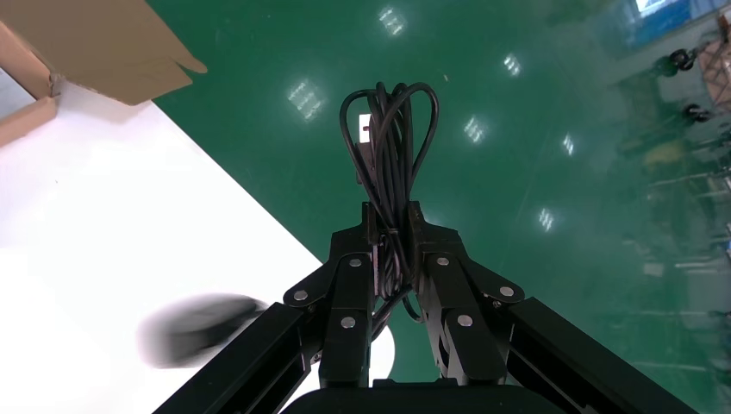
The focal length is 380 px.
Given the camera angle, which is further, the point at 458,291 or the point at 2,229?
the point at 2,229

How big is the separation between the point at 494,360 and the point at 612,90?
1.728 m

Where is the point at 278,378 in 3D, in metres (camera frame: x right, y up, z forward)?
(-0.021, -0.039, 0.087)

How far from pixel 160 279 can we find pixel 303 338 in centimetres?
36.1

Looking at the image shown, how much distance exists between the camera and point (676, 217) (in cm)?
152.2

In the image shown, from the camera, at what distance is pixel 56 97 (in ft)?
1.214

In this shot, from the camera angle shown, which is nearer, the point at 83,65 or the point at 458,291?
the point at 458,291

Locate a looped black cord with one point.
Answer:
(390, 139)

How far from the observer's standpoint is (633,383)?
72 millimetres

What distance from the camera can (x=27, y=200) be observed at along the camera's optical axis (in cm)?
34.2

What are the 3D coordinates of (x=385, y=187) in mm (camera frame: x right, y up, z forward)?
(7, 9, 151)

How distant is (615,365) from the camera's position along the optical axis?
7.6 centimetres

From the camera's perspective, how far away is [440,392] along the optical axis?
6.7cm

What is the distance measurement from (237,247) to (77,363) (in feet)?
0.593

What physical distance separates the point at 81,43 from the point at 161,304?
0.277 metres

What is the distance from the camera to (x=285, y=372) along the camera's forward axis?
0.090 metres

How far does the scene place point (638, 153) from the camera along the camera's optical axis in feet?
4.848

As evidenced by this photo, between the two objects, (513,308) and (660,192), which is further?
(660,192)
